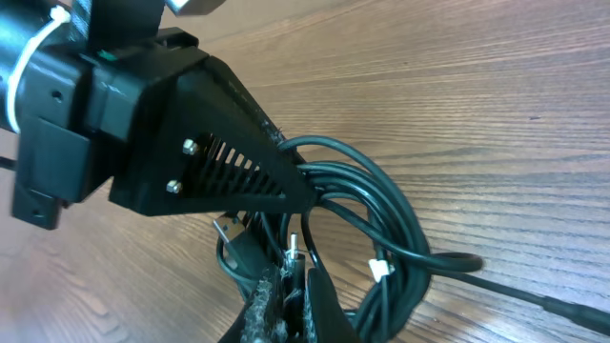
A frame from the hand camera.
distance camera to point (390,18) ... 39.7 centimeters
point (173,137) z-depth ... 11.6 centimeters
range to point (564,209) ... 19.8 centimeters
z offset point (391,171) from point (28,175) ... 18.6 centimeters
